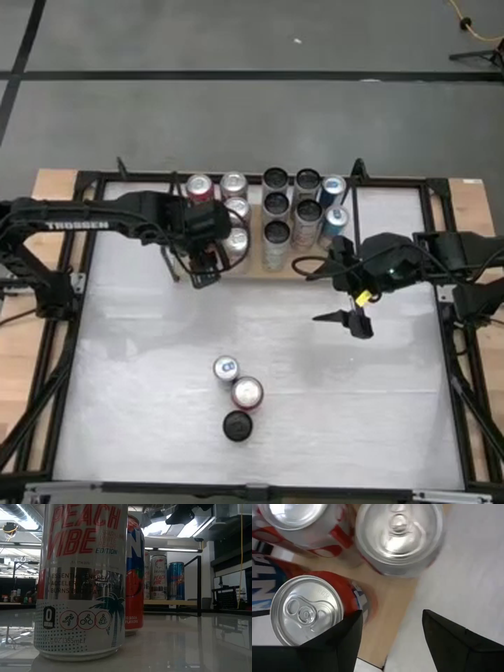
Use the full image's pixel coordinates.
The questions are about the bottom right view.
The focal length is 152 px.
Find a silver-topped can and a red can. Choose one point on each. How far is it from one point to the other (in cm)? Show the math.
Silver-topped can: at (398, 536), depth ≈ 9.5 cm
Red can: at (308, 609), depth ≈ 10.2 cm
Gap in the image plane ≈ 7.6 cm
Depth gap = 10.2 - 9.5 = 0.7 cm
Distance = √(gap in the image plane² + depth gap²) = √(7.6² + 0.7²) = 7.6 cm
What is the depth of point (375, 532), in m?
0.097
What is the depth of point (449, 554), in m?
0.251
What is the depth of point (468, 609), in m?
0.244
